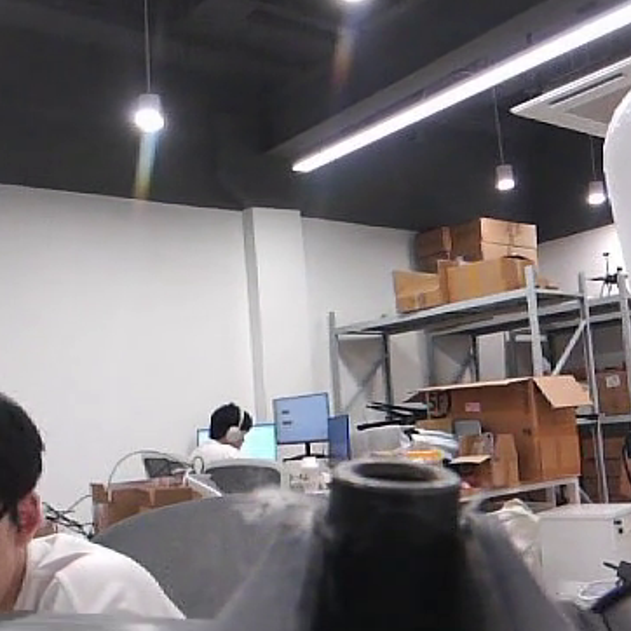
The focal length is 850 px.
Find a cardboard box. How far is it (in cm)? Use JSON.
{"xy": [483, 278], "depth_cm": 442.2}
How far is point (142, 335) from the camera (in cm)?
414.6
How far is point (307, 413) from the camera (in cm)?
439.2
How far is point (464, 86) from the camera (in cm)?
376.2
